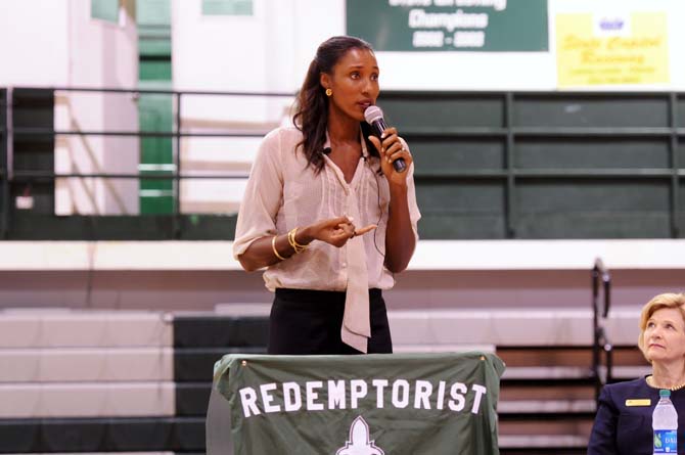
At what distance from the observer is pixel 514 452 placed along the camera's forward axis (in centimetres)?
1320

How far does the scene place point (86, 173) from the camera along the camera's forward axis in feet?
47.7

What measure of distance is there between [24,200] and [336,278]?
30.7ft

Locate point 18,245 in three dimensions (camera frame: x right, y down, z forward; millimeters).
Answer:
(-2184, 124, 13367)

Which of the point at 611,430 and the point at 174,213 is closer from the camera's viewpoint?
the point at 611,430

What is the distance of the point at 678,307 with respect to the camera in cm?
646

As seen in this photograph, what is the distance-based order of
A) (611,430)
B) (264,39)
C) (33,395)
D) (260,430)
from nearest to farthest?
(260,430)
(611,430)
(33,395)
(264,39)

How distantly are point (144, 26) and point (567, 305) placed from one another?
498 cm

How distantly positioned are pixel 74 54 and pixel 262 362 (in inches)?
406

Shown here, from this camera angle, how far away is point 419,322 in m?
13.2

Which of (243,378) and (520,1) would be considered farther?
(520,1)

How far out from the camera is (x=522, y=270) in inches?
564

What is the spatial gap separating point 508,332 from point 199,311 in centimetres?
228

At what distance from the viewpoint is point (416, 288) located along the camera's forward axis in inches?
562

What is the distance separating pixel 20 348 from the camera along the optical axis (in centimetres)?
1295

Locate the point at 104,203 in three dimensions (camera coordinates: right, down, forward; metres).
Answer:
(-1.78, -0.18, 14.83)

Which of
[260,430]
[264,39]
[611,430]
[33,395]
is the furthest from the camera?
[264,39]

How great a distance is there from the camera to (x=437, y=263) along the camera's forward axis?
1381 cm

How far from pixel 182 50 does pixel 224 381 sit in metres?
10.6

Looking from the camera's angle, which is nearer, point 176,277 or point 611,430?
point 611,430

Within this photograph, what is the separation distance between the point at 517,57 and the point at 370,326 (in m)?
10.7

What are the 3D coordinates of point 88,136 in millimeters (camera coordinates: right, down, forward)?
(-1887, -676, 14711)

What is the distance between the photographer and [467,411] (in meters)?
4.65
